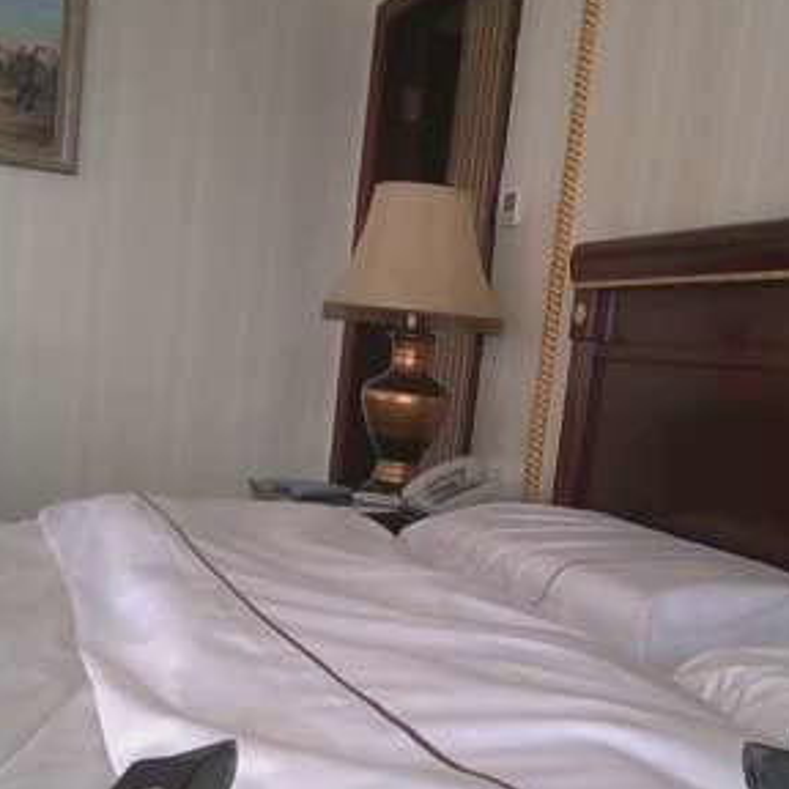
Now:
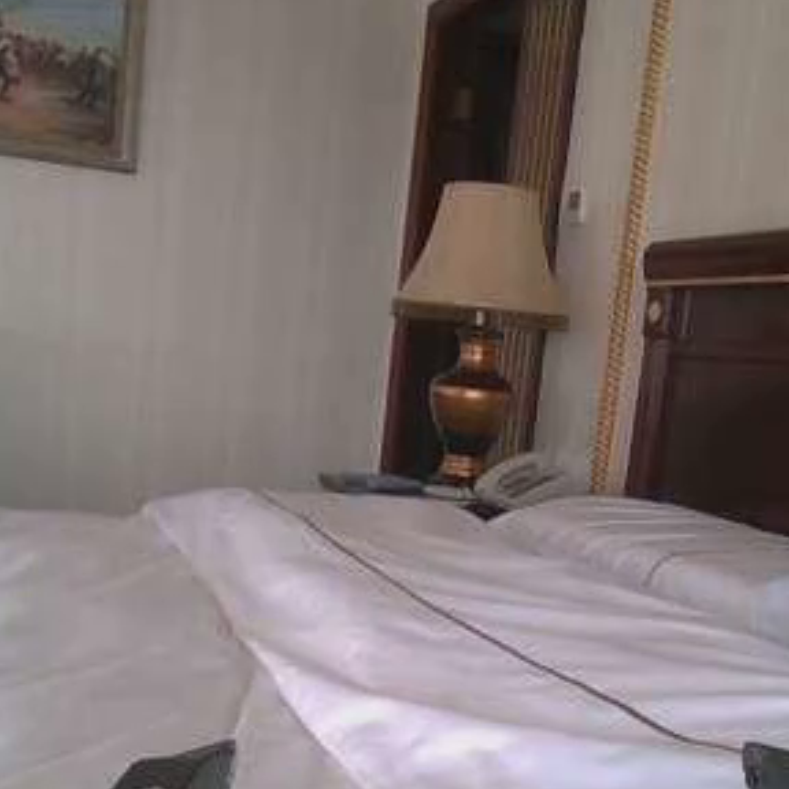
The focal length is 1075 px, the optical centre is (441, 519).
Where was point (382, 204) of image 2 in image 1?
[331, 207]
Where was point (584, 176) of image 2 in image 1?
[519, 177]
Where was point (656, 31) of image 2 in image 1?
[587, 28]
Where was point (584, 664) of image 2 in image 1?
[393, 682]
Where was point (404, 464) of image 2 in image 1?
[349, 470]
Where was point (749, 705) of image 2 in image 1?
[537, 730]
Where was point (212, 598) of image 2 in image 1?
[63, 609]
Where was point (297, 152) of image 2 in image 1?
[243, 153]
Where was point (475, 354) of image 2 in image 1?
[407, 358]
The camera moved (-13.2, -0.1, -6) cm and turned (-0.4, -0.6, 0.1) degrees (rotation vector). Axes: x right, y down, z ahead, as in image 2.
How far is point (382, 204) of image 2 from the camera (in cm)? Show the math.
Match in image 1: (331, 207)
Lens distortion: small
Without the rotation = (331, 207) rotated by (0.4, 0.6, -0.1) degrees = (342, 199)
Shift in x = 342 - 382 = -40 px
Pixels from centre = 342 - 441 = -99 px
Depth = (focal length × move right - pixels from centre × move ahead) / shift = (1075 × (-13.2) - (-99) × (-6)) / (-40) = (-14190 - 594) / (-40) = -14784 / (-40) = 369.6 cm
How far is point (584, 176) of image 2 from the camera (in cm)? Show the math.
Match in image 1: (519, 177)
Lens distortion: small
Without the rotation = (519, 177) rotated by (0.4, 0.6, -0.1) degrees = (530, 168)
Shift in x = 530 - 584 = -54 px
Pixels from centre = 530 - 441 = 89 px
Depth = (focal length × move right - pixels from centre × move ahead) / shift = (1075 × (-13.2) - 89 × (-6)) / (-54) = (-14190 - (-534)) / (-54) = -13656 / (-54) = 252.9 cm
